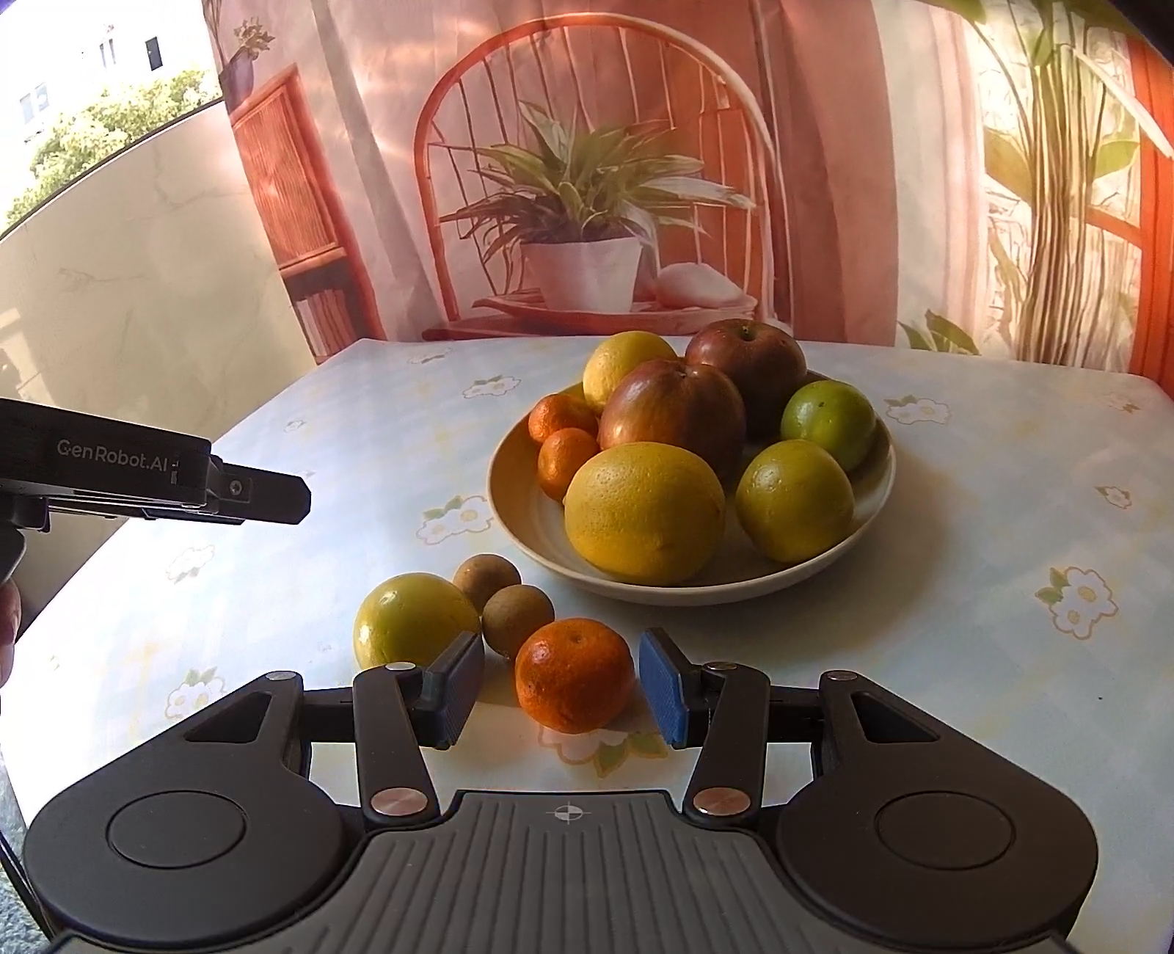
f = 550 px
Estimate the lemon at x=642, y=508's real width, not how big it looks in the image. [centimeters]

Maybe 6.1 cm.

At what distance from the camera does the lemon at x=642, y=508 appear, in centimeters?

The lemon at x=642, y=508 sits about 19.2 cm away.

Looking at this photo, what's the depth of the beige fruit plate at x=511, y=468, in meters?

Maybe 0.286 m.

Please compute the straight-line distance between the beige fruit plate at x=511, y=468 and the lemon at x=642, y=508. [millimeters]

It comes to 111 mm.

